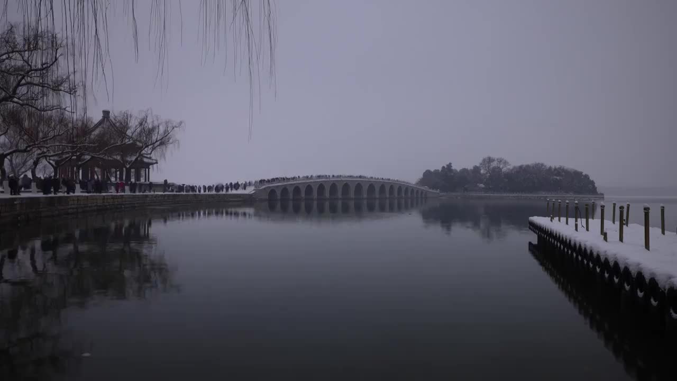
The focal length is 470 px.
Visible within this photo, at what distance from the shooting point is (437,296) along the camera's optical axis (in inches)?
402

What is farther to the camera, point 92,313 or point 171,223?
point 171,223

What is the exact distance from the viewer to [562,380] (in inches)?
231

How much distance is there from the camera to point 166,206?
41750 mm

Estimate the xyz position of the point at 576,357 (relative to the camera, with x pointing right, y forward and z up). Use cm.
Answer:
(341, 671, -239)

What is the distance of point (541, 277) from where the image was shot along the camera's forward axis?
42.2 feet

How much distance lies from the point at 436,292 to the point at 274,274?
4298 mm

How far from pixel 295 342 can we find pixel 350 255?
915cm

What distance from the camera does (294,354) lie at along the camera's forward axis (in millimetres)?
6496

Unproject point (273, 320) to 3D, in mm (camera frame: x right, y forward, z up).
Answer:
(-1114, 8070, -2242)

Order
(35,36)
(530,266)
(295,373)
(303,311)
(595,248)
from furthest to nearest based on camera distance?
(530,266) > (595,248) > (303,311) > (295,373) > (35,36)

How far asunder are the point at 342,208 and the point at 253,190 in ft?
61.6

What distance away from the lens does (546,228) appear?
17812 mm

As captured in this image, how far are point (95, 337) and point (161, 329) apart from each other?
92 centimetres

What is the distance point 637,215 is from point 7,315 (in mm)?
44767

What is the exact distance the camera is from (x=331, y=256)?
1587 cm

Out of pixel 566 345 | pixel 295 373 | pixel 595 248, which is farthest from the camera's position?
pixel 595 248

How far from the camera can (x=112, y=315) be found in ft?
26.1

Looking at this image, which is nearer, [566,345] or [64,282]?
[566,345]

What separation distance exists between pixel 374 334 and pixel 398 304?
80.3 inches

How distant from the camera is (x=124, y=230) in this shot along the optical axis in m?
20.6

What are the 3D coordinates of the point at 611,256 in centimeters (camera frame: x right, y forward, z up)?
(604, 1038, -146)

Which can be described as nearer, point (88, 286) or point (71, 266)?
point (88, 286)
